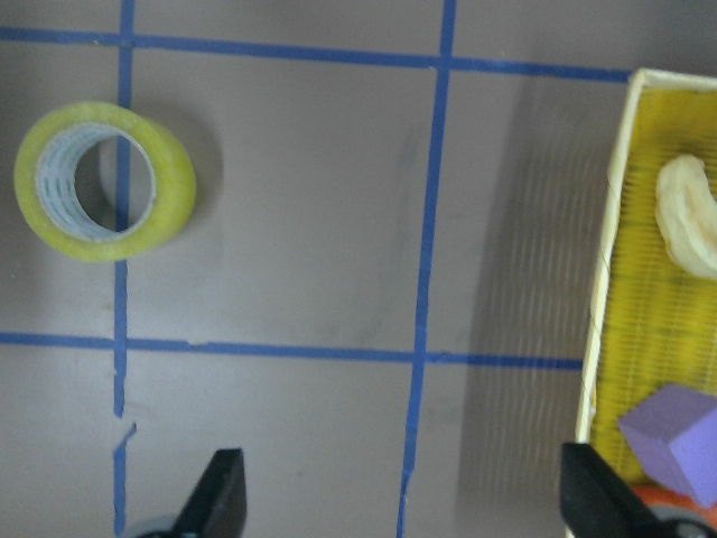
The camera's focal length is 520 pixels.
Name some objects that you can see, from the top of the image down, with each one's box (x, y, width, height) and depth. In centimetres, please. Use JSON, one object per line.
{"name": "yellow box", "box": [576, 69, 141, 415], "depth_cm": 42.8}
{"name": "yellow tape roll", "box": [15, 102, 181, 159], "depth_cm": 35.9}
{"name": "white curved object", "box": [655, 155, 62, 124], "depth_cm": 37.6}
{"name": "purple block", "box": [620, 384, 97, 124], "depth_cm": 37.7}
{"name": "orange-red object", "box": [633, 485, 84, 43], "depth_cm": 42.8}

